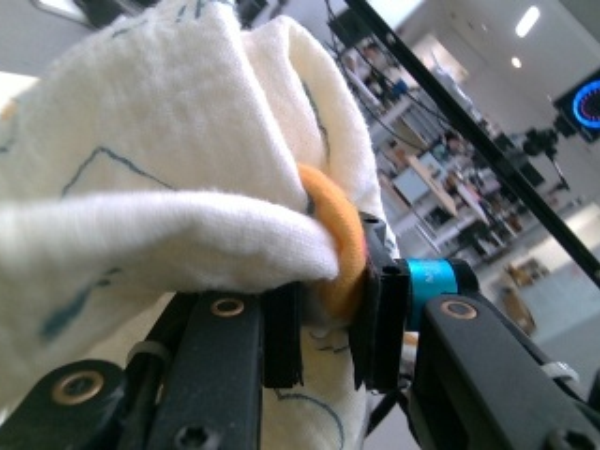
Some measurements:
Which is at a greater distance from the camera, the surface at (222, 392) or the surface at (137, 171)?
surface at (137, 171)
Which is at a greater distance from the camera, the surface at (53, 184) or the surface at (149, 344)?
surface at (53, 184)
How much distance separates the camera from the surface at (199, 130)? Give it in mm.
85
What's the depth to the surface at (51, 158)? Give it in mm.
89
